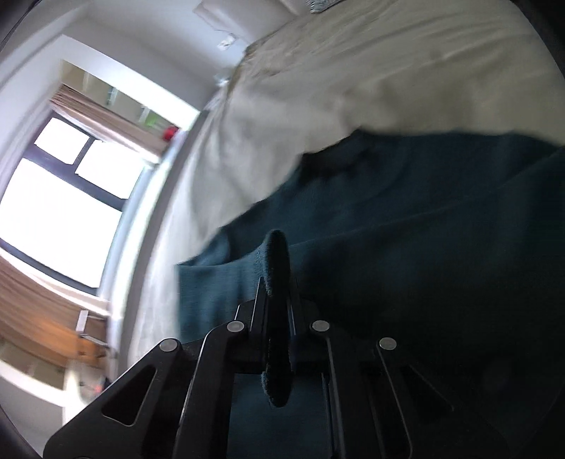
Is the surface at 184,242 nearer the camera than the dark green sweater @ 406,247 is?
Nope.

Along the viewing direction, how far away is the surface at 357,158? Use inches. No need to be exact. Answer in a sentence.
The distance from the camera to the surface at 357,158 is 8 inches.

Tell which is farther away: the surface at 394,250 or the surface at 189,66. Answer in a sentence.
Of the surface at 394,250 and the surface at 189,66, the camera is farther from the surface at 189,66.

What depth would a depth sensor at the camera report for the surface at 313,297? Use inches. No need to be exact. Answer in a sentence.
From where the picture was taken, the surface at 313,297 is about 7 inches away.

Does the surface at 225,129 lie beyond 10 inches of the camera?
Yep.

